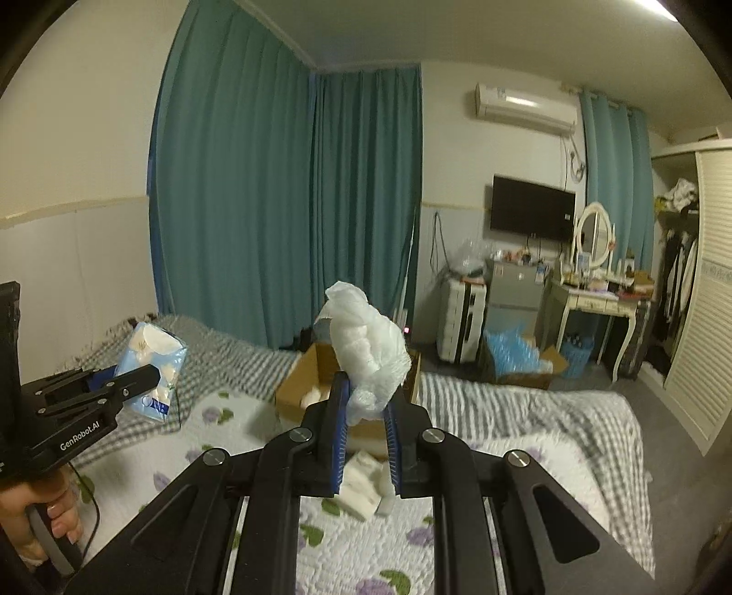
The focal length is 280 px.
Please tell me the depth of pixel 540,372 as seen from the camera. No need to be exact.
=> About 1.3 metres.
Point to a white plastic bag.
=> 366,343
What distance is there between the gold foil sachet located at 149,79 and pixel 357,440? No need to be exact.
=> I can't find the gold foil sachet in this picture.
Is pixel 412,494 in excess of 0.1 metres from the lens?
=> no
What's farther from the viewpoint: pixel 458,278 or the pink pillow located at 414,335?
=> There isn't a pink pillow in this view.
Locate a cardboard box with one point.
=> 297,388
